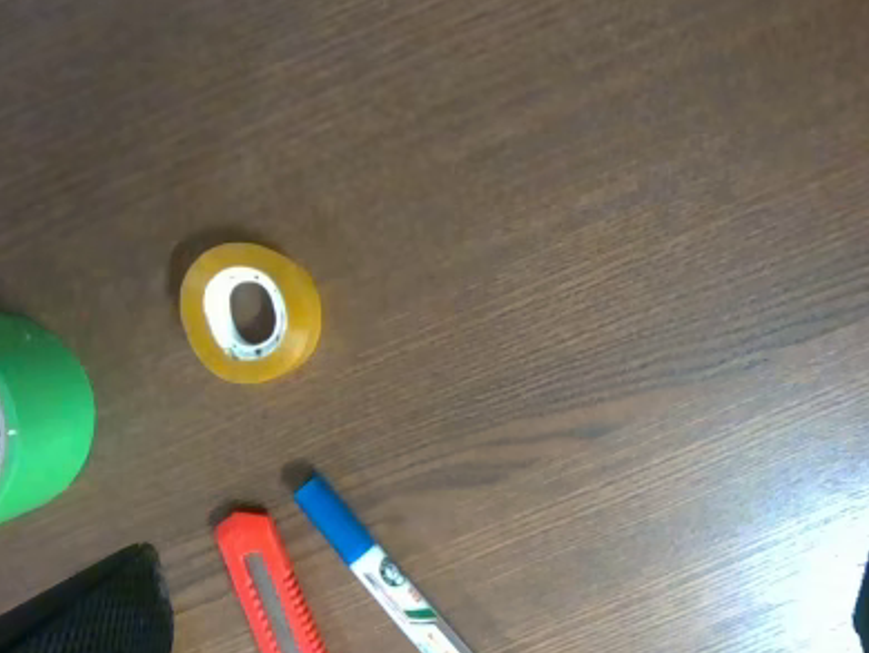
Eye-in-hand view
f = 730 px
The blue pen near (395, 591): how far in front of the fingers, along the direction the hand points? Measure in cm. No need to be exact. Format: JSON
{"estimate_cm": 15}
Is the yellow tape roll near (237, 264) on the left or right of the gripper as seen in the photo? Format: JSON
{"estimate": "left"}
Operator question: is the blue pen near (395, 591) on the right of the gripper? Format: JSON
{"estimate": false}
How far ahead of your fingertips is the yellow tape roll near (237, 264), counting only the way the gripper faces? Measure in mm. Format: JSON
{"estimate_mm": 201}
